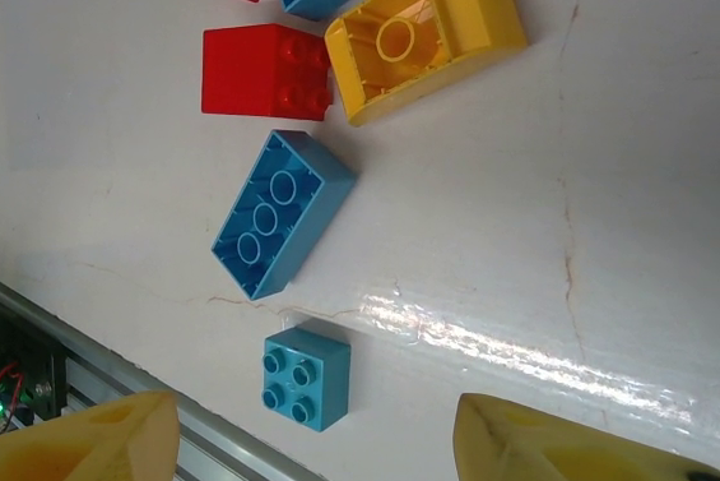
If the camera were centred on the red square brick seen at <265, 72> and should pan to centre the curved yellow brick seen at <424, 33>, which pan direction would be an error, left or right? left
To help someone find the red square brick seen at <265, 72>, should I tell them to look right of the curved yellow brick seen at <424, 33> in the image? no
